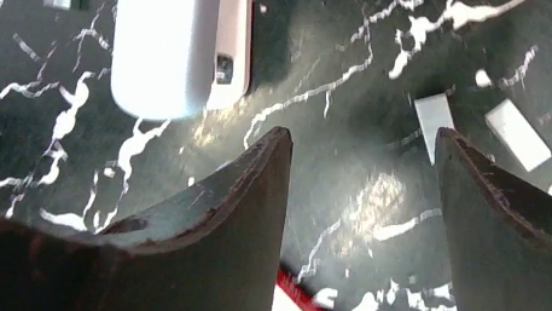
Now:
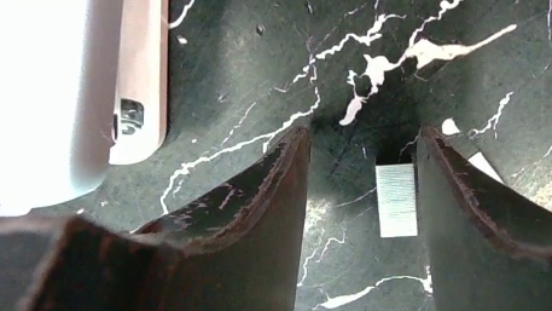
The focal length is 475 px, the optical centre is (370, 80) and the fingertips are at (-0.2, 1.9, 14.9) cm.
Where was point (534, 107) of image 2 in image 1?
out of view
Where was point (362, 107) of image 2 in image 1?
[408, 61]
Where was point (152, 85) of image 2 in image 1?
[240, 44]
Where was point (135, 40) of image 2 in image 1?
[229, 8]
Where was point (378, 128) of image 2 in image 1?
[421, 79]
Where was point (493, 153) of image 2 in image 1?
[521, 100]
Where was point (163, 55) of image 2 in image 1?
[248, 20]
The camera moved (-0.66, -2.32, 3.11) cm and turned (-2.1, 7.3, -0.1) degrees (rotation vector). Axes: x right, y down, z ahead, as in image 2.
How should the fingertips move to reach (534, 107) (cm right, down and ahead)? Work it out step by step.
Same point in image 1: out of view, so can't triangulate
Depth ≈ 15.6 cm
Right of the camera = (x - centre x) · depth / focal length = (534 - 370) · 15.6 / 475 = 5.4 cm
Down from the camera = (y - centre y) · depth / focal length = (107 - 80) · 15.6 / 475 = 0.9 cm
Offset = (right, down, depth) - fingertips = (5.4, 0.9, 15.6) - (-0.2, 1.9, 14.9) = (5.6, -1.0, 0.7) cm
If I closed now, would that point be between the fingertips? no
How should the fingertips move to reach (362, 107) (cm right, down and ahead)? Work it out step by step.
Same point in image 1: (408, 61)
Lens distortion: small
With the camera's turn undone = (408, 61) rotated by (2.1, -7.3, 0.1) degrees = (347, 44)
Shift in y = 44 - 107 = -63 px
Pixels from centre = 44 - 80 = -36 px
Depth = (focal length · move down - pixels from centre · move ahead) / shift = (475 · (-2.32) - (-36) · 3.11) / (-63) = (-1102 - (-111.96)) / (-63) = -990.04 / (-63) = 15.7 cm
Right of the camera = (x - centre x) · depth / focal length = (362 - 370) · 15.7 / 475 = -0.3 cm
Down from the camera = (y - centre y) · depth / focal length = (107 - 80) · 15.7 / 475 = 0.9 cm
Offset = (right, down, depth) - fingertips = (-0.3, 0.9, 15.7) - (-0.2, 1.9, 14.9) = (-0.1, -1.0, 0.8) cm
If I closed now, would that point be between the fingertips? maybe
